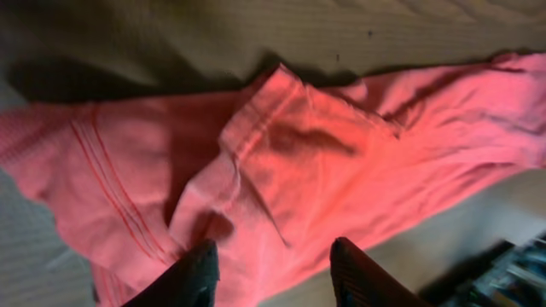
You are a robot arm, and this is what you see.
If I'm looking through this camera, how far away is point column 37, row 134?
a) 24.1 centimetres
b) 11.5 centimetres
b
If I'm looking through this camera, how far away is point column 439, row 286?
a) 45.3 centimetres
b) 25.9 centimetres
a
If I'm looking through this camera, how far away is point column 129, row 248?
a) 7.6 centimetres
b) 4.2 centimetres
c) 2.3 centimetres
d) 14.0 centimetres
d
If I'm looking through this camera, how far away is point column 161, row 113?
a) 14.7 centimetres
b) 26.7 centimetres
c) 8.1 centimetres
a
